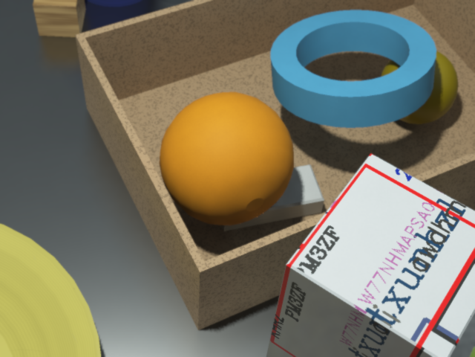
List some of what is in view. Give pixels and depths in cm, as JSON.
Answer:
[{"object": "block", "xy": [59, 17], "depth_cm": 60.9}]

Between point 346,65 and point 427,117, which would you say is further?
point 346,65

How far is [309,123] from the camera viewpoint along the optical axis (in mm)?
583

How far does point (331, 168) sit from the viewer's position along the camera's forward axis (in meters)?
0.559

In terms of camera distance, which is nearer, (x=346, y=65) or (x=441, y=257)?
(x=441, y=257)

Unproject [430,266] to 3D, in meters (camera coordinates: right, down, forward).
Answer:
(0.073, 0.033, 0.291)

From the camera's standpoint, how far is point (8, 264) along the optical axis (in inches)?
19.06

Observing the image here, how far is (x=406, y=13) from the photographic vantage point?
2.166 ft

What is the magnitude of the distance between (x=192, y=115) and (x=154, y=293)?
121 mm

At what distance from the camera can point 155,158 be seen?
0.556m

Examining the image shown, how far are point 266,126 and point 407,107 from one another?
0.338ft

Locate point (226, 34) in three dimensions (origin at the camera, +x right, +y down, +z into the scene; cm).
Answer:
(-0.8, -10.9, 58.5)

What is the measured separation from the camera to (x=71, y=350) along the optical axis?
0.452 meters

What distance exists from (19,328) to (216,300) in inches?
4.78

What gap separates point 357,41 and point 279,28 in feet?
0.247

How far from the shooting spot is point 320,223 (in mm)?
300

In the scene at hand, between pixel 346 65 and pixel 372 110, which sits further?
pixel 346 65

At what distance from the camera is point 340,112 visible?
490mm
